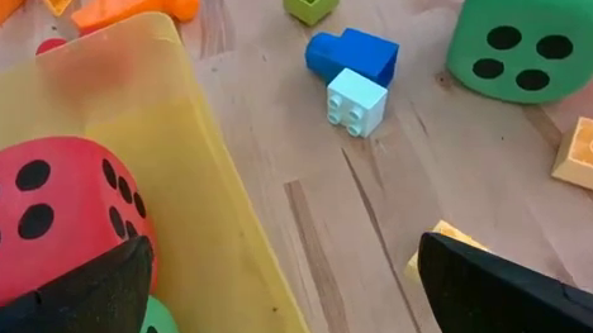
### The point at (525, 317) nearer to the lens than the point at (165, 150)? Write 1 for yes and 0 for no.
1

### What's the camera's distance to the point at (375, 52)? Reply in plain English.
As far as I can tell, the point at (375, 52) is 277 millimetres from the camera.

### What depth does the camera see the point at (179, 280) at? Reply in plain English.
The photo places the point at (179, 280) at a depth of 240 millimetres.

### In this picture, how far from the camera is the point at (323, 214)? Reply in plain English.
The camera's distance to the point at (323, 214) comes out to 256 millimetres.

### Is it the point at (537, 81) or the point at (8, 320) that's farther from the camera? Reply in plain English.
When the point at (537, 81) and the point at (8, 320) are compared by camera distance, the farther is the point at (537, 81).

### Please compute the straight-line distance between the point at (165, 150) and the point at (537, 81). Reply in plain English.
The point at (537, 81) lies at a distance from the point at (165, 150) of about 242 millimetres.

